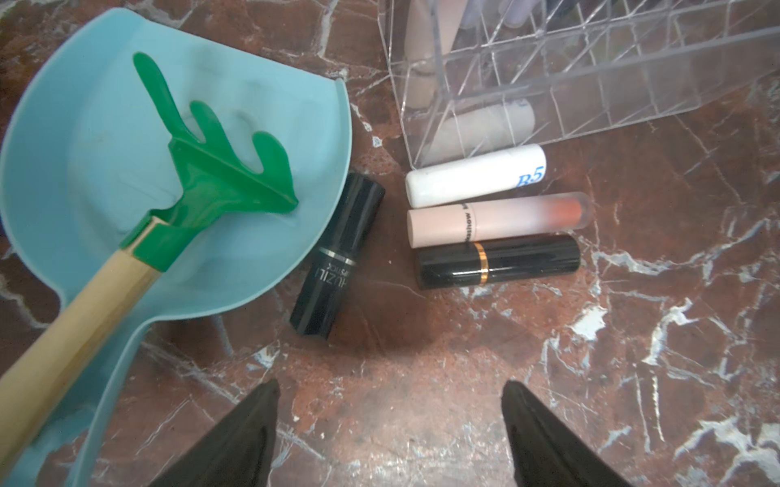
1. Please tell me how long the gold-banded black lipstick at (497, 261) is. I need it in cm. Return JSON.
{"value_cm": 8.1}
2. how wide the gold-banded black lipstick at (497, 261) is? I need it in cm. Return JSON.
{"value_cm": 1.9}
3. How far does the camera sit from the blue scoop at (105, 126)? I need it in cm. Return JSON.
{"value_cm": 14.1}
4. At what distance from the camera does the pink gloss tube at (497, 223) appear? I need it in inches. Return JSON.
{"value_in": 5.3}
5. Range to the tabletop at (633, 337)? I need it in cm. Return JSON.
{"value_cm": 15.0}
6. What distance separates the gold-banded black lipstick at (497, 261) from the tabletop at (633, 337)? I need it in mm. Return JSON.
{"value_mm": 94}
